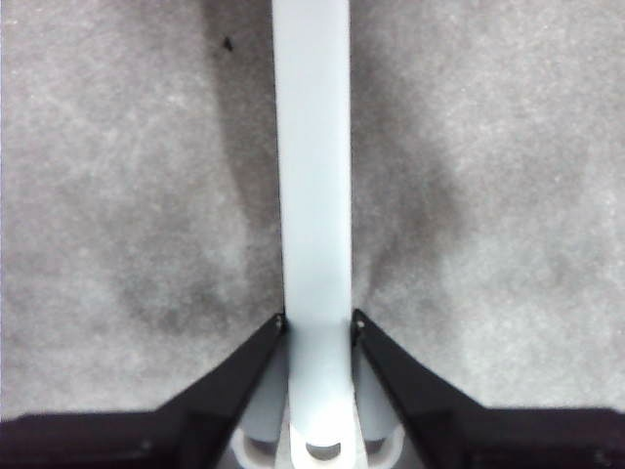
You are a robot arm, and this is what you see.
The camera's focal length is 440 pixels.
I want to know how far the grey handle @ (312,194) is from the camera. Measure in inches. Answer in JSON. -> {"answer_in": 4.3}
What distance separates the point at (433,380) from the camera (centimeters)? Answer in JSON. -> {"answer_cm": 8.9}
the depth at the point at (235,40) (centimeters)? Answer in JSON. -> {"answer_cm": 12.9}
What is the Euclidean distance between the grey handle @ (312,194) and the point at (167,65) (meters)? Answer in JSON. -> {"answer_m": 0.061}
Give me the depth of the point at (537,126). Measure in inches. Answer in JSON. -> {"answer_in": 5.3}
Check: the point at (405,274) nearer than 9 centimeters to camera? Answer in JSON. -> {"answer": false}
